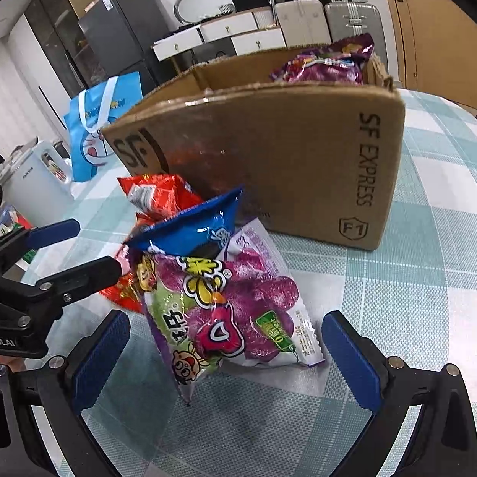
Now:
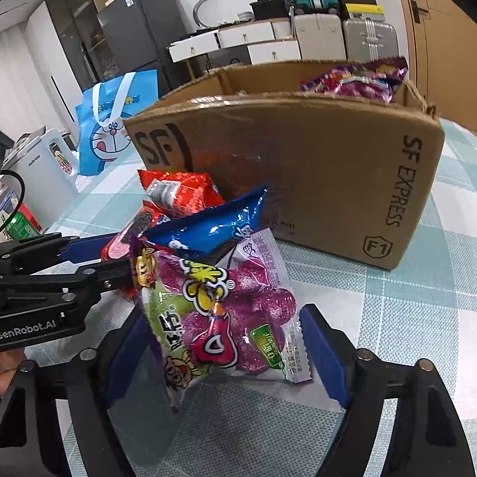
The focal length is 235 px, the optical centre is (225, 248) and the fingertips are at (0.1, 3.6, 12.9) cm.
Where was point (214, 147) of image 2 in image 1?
[185, 147]
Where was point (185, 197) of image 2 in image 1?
[161, 199]
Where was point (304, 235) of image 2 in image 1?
[281, 222]
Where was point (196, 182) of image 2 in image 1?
[169, 184]
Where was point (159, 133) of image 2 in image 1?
[134, 138]
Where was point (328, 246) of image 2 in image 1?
[306, 231]
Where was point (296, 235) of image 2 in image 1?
[272, 223]
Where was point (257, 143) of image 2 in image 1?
[223, 139]
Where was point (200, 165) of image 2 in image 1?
[175, 165]
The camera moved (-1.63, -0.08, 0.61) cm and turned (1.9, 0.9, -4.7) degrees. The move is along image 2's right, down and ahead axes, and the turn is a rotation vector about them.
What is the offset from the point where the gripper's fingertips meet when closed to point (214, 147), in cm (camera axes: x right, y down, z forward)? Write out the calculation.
In image 1: (185, 147)
Lens distortion: too large to triangulate
Estimated depth ≈ 12.8 cm
Right of the camera ≈ -0.6 cm
Down from the camera ≈ -5.9 cm
From the fingertips = (right, down, depth) - fingertips = (-0.6, -5.9, 12.8) - (0.1, 3.6, 12.9) = (-0.7, -9.5, -0.1) cm
Would closing now pinch that exact spot? no
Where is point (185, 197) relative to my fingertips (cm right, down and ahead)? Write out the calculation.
In image 1: (161, 199)
Lens distortion: too large to triangulate
Estimated depth ≈ 14.1 cm
Right of the camera ≈ -2.5 cm
Down from the camera ≈ -3.2 cm
From the fingertips = (right, down, depth) - fingertips = (-2.5, -3.2, 14.1) - (0.1, 3.6, 12.9) = (-2.6, -6.8, 1.2) cm
Would closing now pinch that exact spot? no
